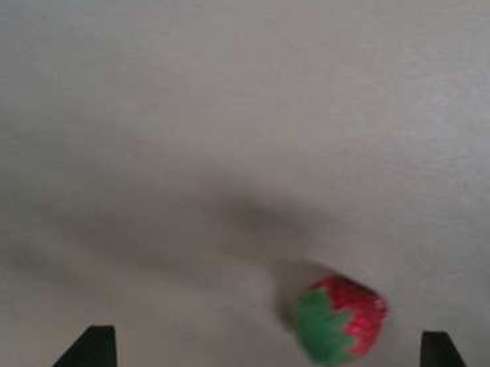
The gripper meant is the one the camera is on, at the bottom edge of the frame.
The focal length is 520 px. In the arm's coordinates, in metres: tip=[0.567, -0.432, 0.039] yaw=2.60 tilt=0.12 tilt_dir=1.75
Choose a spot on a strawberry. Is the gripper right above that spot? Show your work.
Strawberry: pixel (341, 315)
Where the gripper would land: (267, 306)
Gap right in the picture ≈ 0.027 m
Gap up in the picture ≈ 0.000 m
Picture right, in the arm's axes = (cos(yaw), sin(yaw)) = (cos(2.60), sin(2.60)) = (-0.857, 0.516)
Picture up, in the arm's axes = (-sin(yaw), cos(yaw)) = (-0.516, -0.857)
Move = gap right × picture right + gap up × picture up = 0.027 × (-0.857, 0.516) + 0.000 × (-0.516, -0.857) = (-0.023, 0.014) m
Target = tip + move = (0.567, -0.432) + (-0.023, 0.014) = (0.544, -0.418) m
Distance to move = √((-0.023)² + 0.014²) = 0.027 m
Lined up (within 0.02 m)? 0.027 ≥ 0.02, so no
